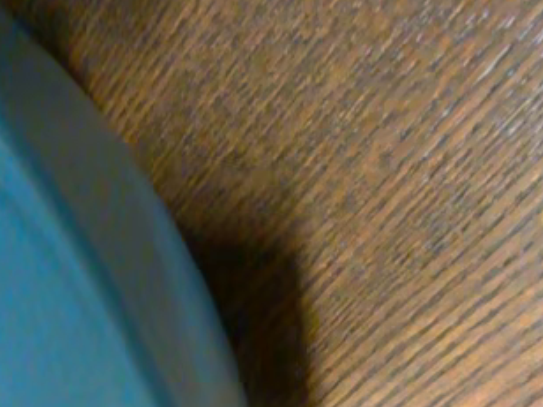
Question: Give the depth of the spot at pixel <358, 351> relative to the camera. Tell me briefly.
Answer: Roughly 9.4 centimetres.

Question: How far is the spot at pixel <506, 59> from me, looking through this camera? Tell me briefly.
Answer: About 7.9 centimetres from the camera.

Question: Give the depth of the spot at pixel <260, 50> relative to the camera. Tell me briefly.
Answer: It's roughly 8.6 centimetres from the lens.

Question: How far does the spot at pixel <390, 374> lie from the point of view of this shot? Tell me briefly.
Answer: 9.3 centimetres, roughly.

